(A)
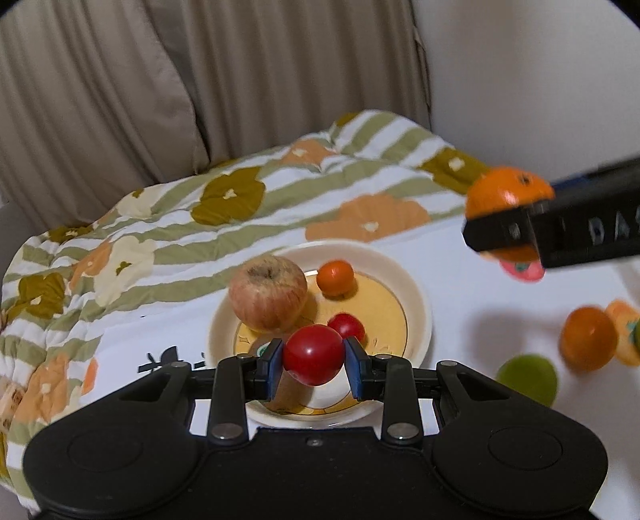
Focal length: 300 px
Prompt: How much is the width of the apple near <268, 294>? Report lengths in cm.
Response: 6.6

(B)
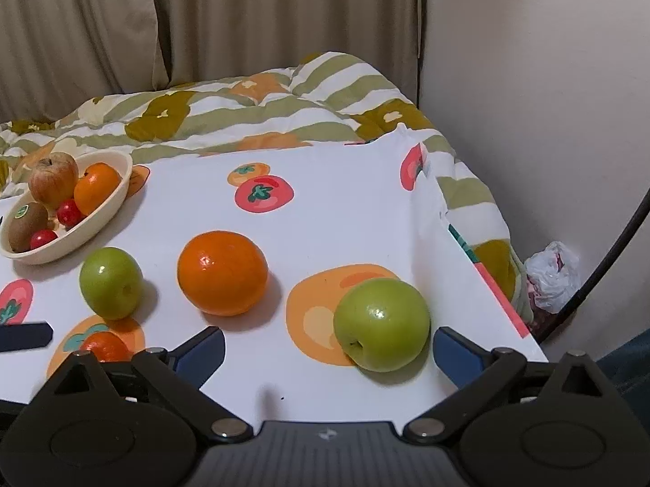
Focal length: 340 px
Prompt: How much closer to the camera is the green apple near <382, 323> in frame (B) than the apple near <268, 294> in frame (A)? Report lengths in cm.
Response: 6.6

